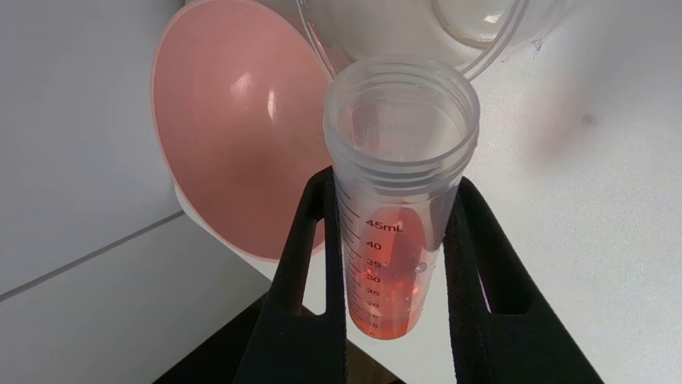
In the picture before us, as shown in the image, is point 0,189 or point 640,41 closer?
point 640,41

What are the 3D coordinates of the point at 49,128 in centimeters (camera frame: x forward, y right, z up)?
(29.5, -19.6, 4.3)

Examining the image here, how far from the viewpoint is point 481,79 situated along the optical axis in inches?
9.10

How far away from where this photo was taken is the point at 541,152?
0.227 m

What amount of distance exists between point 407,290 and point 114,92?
286 mm

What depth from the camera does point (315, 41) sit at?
15.8cm

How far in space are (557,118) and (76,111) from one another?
1.010 ft

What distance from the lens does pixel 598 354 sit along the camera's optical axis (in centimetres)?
25.0

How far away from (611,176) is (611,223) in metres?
0.026

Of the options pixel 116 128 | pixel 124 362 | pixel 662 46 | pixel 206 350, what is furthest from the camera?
pixel 206 350

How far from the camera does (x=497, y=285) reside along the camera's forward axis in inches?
3.46

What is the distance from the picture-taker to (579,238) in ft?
0.761

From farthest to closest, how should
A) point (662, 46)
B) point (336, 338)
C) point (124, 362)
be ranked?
point (124, 362) → point (662, 46) → point (336, 338)

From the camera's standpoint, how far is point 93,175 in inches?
13.43

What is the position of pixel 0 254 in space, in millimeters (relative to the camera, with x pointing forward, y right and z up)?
(312, -243, -45)

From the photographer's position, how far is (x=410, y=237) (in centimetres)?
10.7

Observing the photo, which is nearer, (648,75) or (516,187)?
(648,75)

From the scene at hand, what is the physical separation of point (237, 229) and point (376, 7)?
0.160 m

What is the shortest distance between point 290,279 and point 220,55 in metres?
0.220

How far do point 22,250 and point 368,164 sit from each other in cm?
33.9

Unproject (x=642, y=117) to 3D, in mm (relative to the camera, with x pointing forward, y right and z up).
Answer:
(196, 141, 35)

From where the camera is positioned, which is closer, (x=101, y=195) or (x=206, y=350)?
(x=101, y=195)

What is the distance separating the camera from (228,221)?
28.6cm
